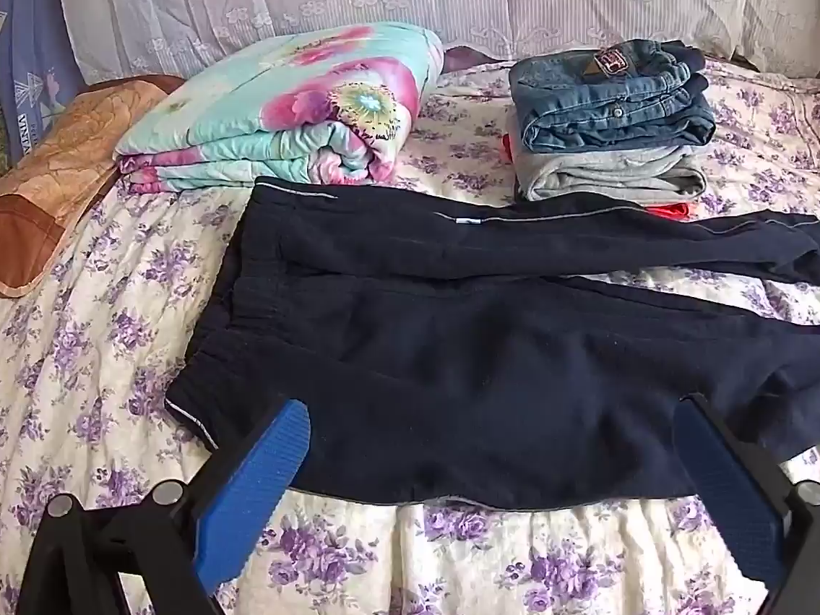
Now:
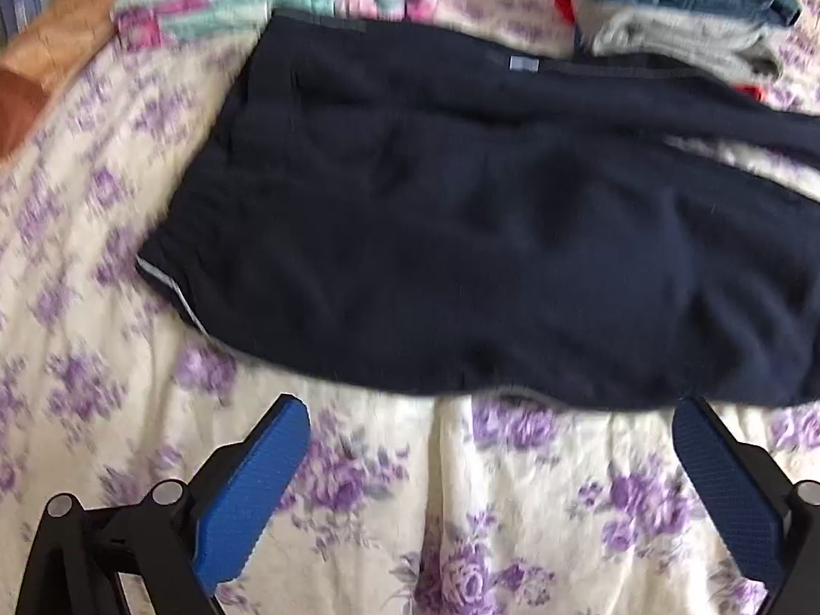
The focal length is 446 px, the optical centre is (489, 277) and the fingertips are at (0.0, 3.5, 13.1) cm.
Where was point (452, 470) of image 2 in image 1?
[408, 554]
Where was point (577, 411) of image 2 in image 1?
[504, 512]
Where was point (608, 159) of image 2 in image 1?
[532, 309]
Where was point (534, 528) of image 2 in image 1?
[472, 595]
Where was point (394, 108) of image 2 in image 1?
[359, 276]
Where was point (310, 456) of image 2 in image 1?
[307, 545]
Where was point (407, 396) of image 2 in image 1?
[375, 505]
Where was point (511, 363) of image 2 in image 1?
[449, 480]
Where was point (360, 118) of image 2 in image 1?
[333, 286]
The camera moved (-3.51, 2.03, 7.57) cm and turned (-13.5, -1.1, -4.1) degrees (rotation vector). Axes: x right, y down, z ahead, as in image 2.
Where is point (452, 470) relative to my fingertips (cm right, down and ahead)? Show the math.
Match in image 1: (408, 554)
Lens distortion: too large to triangulate
Estimated depth ≈ 17.0 cm
Right of the camera ≈ -1.5 cm
Down from the camera ≈ 7.9 cm
Offset = (right, down, depth) - fingertips = (-1.5, 7.9, 17.0) - (0.0, 3.5, 13.1) = (-1.5, 4.4, 3.9) cm
Would the fingertips close on that exact spot? no
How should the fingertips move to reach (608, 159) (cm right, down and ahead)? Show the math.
Match in image 1: (532, 309)
Lens distortion: too large to triangulate
Estimated depth ≈ 27.1 cm
Right of the camera ≈ 7.6 cm
Down from the camera ≈ -7.5 cm
Offset = (right, down, depth) - fingertips = (7.6, -7.5, 27.1) - (0.0, 3.5, 13.1) = (7.6, -11.0, 14.0) cm
Would the fingertips close on that exact spot? no
